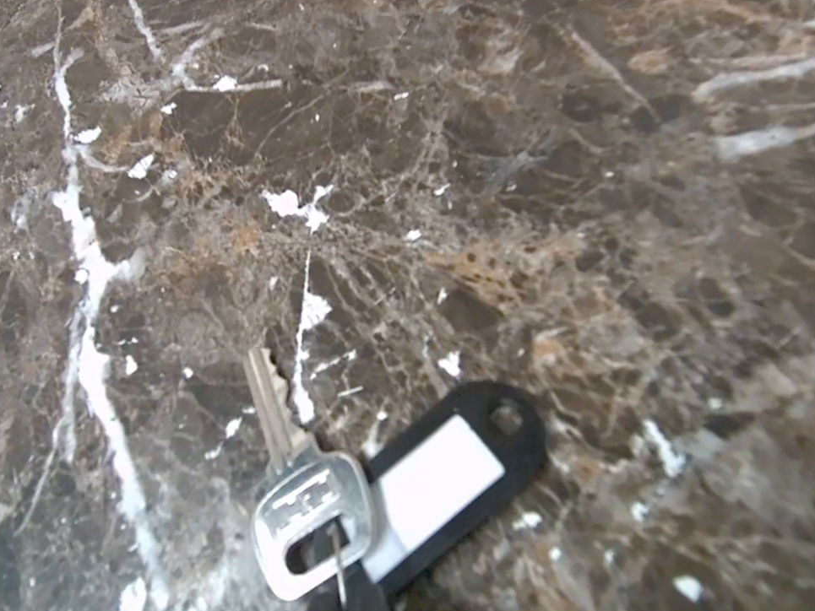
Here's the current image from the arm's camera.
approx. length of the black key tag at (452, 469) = 3.5 cm
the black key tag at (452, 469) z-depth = 10.4 cm
